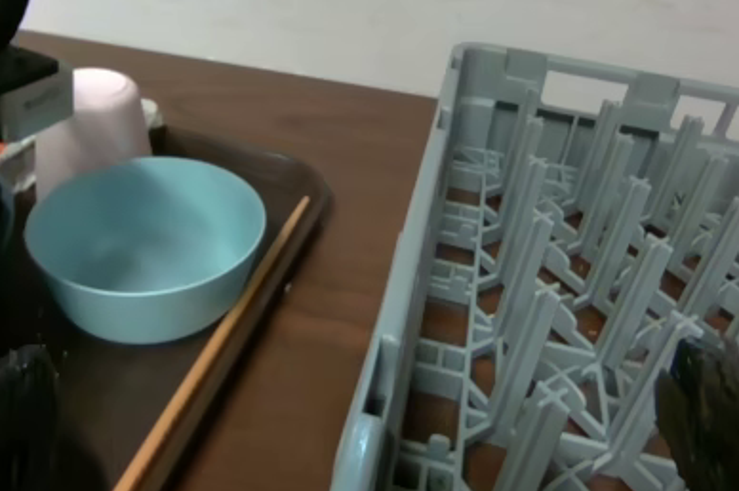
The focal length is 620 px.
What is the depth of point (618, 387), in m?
0.29
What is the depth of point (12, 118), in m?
0.23
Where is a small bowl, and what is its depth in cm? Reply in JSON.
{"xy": [145, 233], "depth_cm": 37.1}
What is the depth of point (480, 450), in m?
0.27
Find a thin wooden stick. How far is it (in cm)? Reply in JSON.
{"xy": [160, 431], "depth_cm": 25.8}
